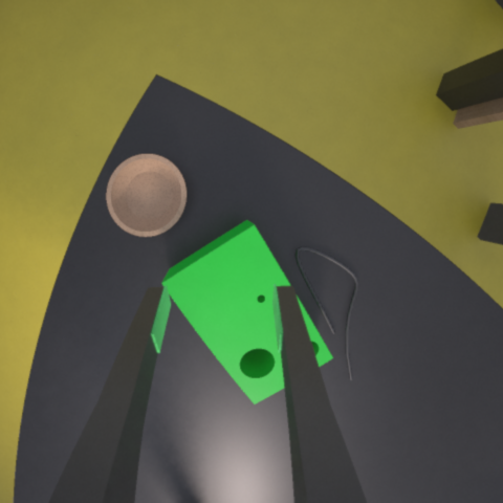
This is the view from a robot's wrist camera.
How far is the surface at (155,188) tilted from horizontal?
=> Roughly 0 deg
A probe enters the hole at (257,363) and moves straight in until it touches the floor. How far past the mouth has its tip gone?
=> Roughly 5 cm
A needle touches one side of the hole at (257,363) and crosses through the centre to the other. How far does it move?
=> Roughly 4 cm
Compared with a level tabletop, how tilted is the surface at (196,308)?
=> Roughly 0 deg
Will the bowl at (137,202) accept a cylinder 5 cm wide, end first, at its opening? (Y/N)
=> Y
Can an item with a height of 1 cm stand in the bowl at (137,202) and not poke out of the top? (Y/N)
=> Y
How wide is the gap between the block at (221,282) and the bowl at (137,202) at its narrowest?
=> Roughly 4 cm
